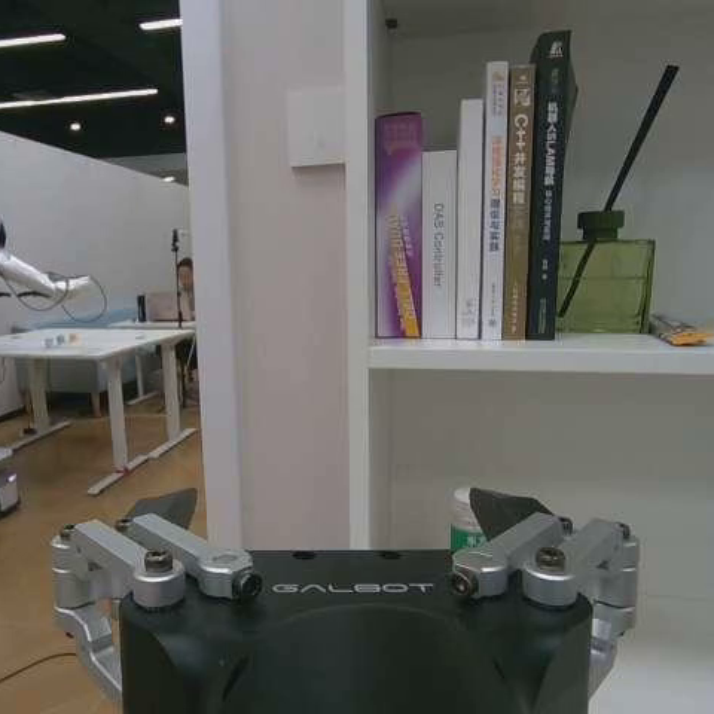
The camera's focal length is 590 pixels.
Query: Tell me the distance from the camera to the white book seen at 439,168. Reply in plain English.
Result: The depth is 52.3 cm.
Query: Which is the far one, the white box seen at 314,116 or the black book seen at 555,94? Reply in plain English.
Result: The white box is farther.
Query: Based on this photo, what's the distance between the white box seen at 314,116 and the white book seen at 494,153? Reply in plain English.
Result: I'd say 29.2 cm.
